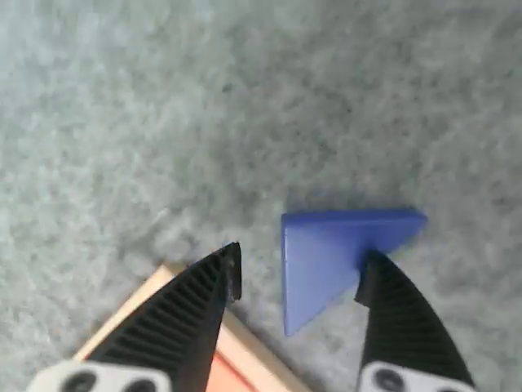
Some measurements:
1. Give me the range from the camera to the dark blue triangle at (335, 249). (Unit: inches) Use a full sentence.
The z-distance from the camera to the dark blue triangle at (335, 249) is 4.4 inches.
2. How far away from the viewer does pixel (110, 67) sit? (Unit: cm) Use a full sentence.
Looking through the camera, pixel (110, 67) is about 11.9 centimeters away.
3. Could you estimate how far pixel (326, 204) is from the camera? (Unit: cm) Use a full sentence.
Pixel (326, 204) has a depth from the camera of 11.9 centimeters.
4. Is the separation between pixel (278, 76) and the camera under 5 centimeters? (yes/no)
No.
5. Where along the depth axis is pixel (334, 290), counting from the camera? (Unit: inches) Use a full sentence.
The range from the camera to pixel (334, 290) is 4.6 inches.
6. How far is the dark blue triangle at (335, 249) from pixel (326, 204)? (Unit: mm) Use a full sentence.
The dark blue triangle at (335, 249) and pixel (326, 204) sit about 15 millimeters from each other.
